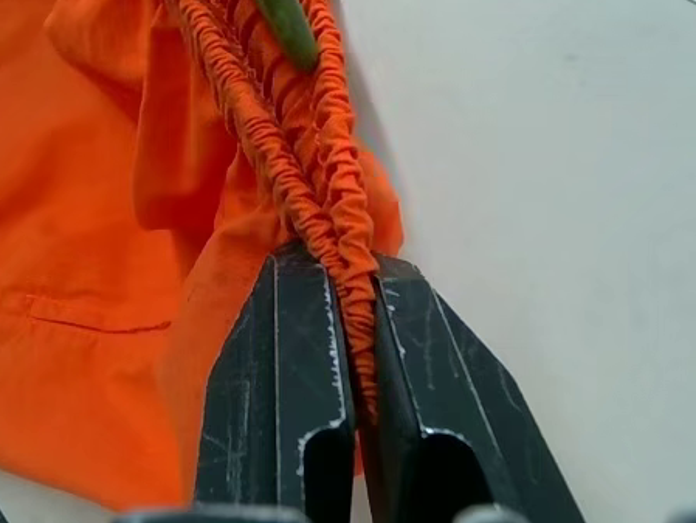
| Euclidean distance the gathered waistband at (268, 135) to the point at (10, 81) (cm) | 20.6 |
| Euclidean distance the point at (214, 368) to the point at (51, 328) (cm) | 16.2 |
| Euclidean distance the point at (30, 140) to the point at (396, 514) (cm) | 21.5 |
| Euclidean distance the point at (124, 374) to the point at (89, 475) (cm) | 3.2 |
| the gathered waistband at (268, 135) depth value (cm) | 8.7 |
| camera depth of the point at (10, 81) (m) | 0.238 |
